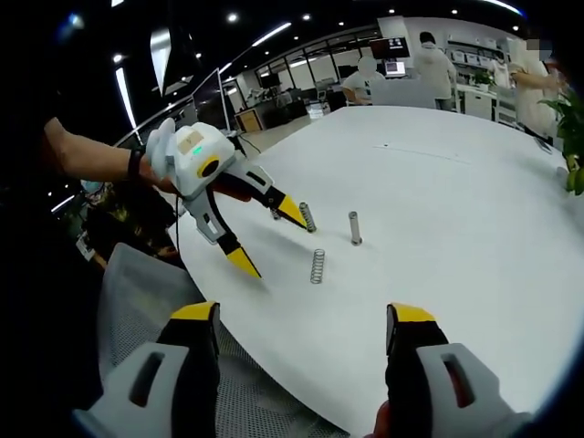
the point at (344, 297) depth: 0.23 m
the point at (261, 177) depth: 0.23 m
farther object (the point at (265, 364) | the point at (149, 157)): The point at (265, 364)
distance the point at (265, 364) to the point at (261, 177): 0.23 m
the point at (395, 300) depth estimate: 0.20 m
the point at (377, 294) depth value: 0.22 m
